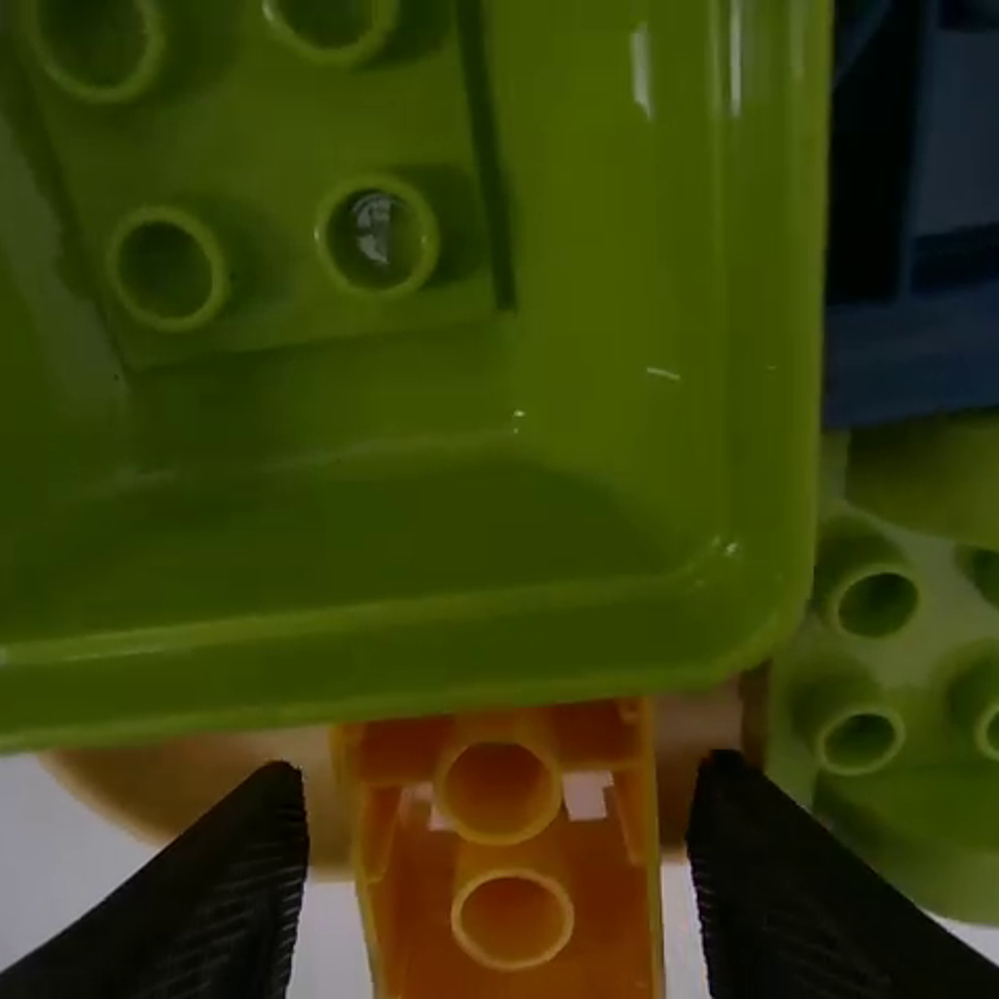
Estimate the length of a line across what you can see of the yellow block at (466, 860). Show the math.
Real size ~ 2.9 cm
Endpoints: (354, 868), (655, 847)
Size in the image = sqrt((655 - 354)**2 + (868 - 847)**2) = 302 px
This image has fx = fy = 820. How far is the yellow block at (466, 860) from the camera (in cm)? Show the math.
Depth = focal length * real size / size in the image = 820 * 2.9 / 302 = 7.9 cm
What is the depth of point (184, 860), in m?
0.068
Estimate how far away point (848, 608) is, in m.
0.072
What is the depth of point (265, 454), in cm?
6.9
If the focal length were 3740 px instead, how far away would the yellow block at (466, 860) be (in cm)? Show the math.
Depth = focal length * real size / size in the image = 3740 * 2.9 / 302 = 35.9 cm
